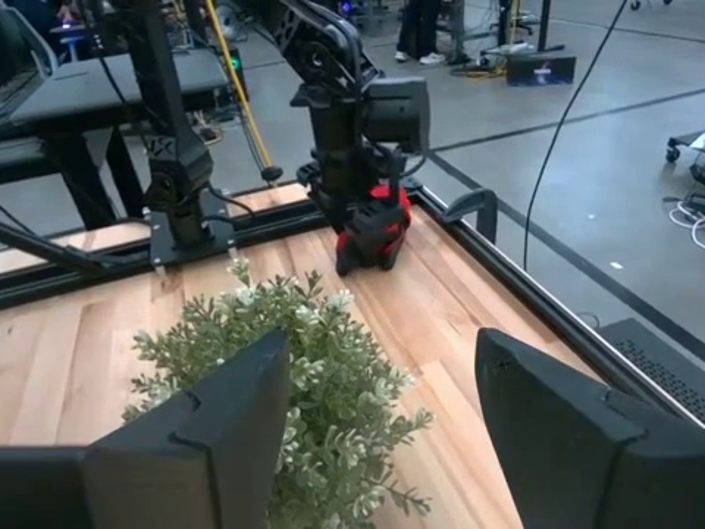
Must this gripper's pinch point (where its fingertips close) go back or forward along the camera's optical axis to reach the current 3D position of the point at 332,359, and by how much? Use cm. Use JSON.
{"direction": "forward", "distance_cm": 14.4}

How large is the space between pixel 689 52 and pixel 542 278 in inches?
155.49

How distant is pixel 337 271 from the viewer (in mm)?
656

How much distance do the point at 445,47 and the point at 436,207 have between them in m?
4.98

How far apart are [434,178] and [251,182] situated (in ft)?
3.68

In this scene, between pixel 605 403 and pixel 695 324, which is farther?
pixel 695 324

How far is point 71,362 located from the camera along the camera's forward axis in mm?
552

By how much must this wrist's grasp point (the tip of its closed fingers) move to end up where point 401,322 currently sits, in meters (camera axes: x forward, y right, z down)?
(0.456, 0.050, 0.050)

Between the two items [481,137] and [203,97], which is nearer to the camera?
[203,97]

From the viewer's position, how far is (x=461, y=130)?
3484 millimetres

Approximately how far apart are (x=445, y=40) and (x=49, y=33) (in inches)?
147.95

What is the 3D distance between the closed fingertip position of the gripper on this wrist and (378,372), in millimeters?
171

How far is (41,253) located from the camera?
0.63 m

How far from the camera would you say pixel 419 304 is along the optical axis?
1.926 feet

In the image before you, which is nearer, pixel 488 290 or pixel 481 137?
pixel 488 290

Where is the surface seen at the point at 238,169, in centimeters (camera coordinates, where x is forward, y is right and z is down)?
(315.7, -75.9, -63.0)

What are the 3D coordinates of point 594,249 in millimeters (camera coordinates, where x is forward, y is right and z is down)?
(2137, 1076, -68)

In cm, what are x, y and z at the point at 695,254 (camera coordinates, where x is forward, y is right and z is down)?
(202.5, 144.7, -4.0)

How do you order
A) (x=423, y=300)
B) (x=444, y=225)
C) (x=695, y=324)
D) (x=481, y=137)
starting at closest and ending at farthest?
1. (x=423, y=300)
2. (x=444, y=225)
3. (x=695, y=324)
4. (x=481, y=137)

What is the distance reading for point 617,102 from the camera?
3.64 meters

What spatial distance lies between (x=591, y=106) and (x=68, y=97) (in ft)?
11.92

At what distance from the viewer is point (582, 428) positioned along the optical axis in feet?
0.23

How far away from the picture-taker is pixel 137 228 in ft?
2.63

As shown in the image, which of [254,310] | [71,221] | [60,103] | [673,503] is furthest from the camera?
[71,221]

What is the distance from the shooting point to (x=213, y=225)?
0.74 metres

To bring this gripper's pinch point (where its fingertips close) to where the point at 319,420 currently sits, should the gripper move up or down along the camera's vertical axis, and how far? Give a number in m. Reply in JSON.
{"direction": "down", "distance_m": 0.062}

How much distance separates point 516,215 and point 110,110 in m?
1.98
